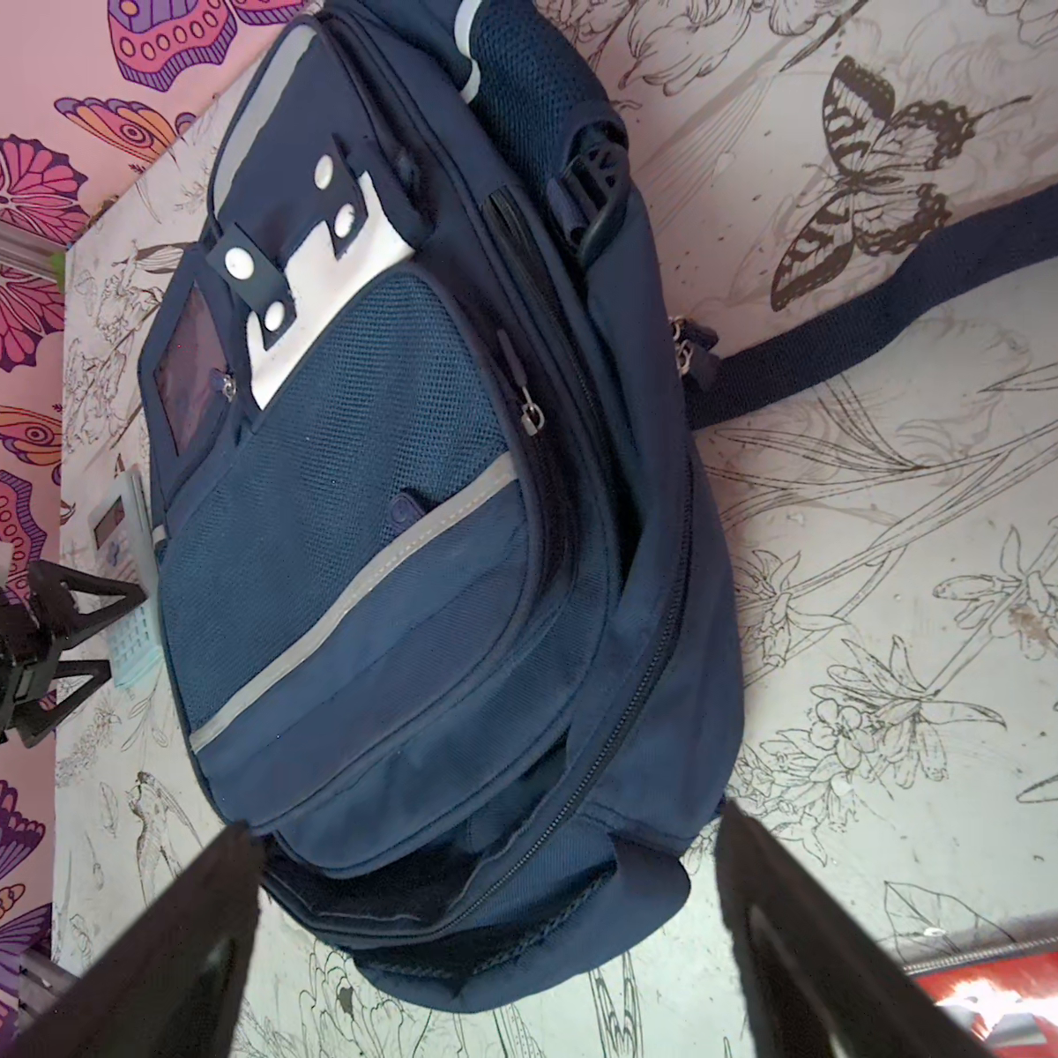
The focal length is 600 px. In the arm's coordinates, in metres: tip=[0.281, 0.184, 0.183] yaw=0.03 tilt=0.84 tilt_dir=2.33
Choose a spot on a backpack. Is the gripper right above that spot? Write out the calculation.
Backpack: at (451, 607)
Spot straight below the gripper: (736, 719)
Offset right in the picture ≈ -0.074 m
Offset up in the picture ≈ 0.036 m
Picture right, in the arm's axes = (cos(yaw), sin(yaw)) = (cos(0.03), sin(0.03)) = (1.000, 0.030)
Picture up, in the arm's axes = (-sin(yaw), cos(yaw)) = (-0.030, 1.000)
Move = offset right × picture right + offset up × picture up = -0.074 × (1.000, 0.030) + 0.036 × (-0.030, 1.000) = (-0.075, 0.034) m
Target = tip + move = (0.281, 0.184) + (-0.075, 0.034) = (0.206, 0.218) m
Distance to move = √((-0.075)² + 0.034²) = 0.082 m
Lined up (within 0.02 m)? 0.082 ≥ 0.02, so no
